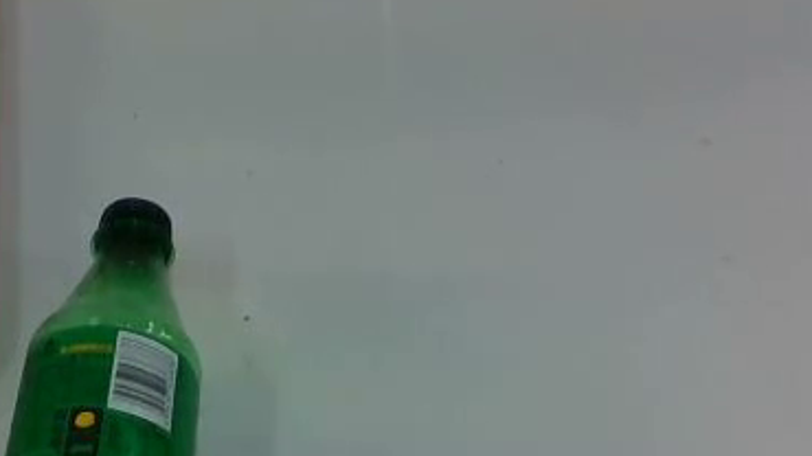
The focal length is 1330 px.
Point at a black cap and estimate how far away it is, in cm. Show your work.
Location: (137, 226)
Edges: (99, 223), (169, 232)
Size in the image = √((169 - 99)² + (232 - 223)²) = 71 px
Physical size ≈ 2.7 cm
Depth = focal length · physical size / size in the image = 1330 · 2.7 / 71 = 50.6 cm
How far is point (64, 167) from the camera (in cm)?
58.8
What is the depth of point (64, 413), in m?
0.42
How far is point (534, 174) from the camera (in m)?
0.58
